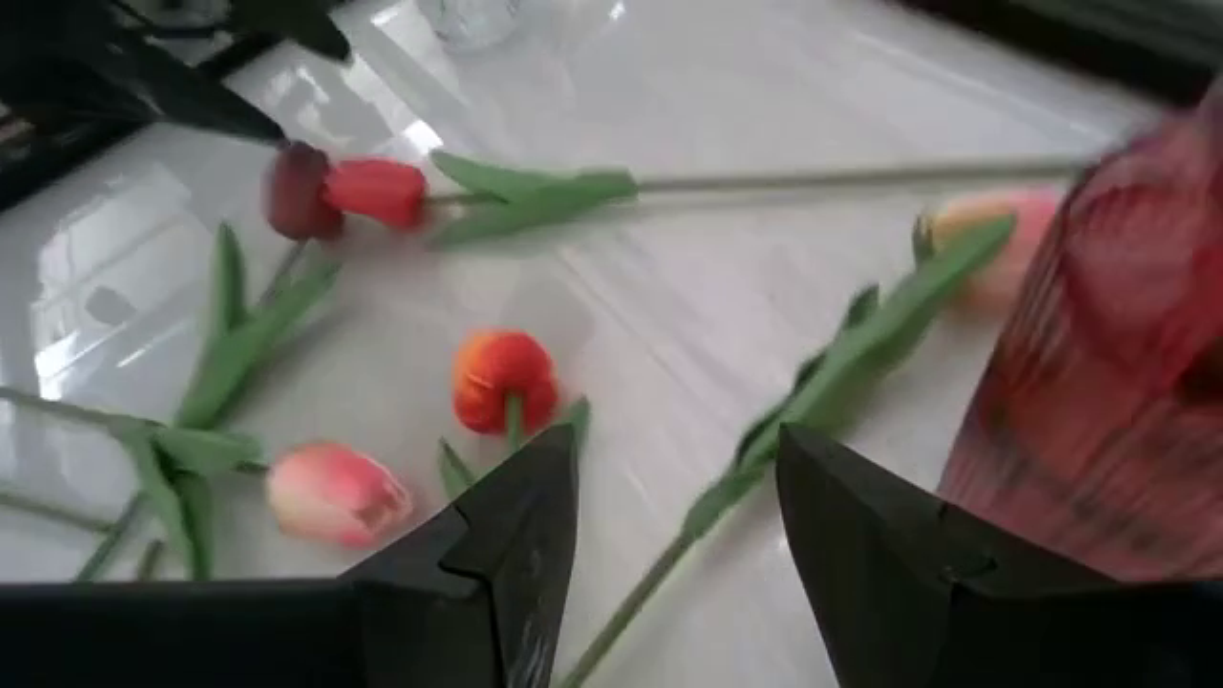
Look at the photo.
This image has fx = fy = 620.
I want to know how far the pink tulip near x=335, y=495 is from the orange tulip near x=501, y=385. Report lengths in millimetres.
60
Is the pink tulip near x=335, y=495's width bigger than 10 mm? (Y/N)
Y.
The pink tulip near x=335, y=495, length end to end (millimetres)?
46
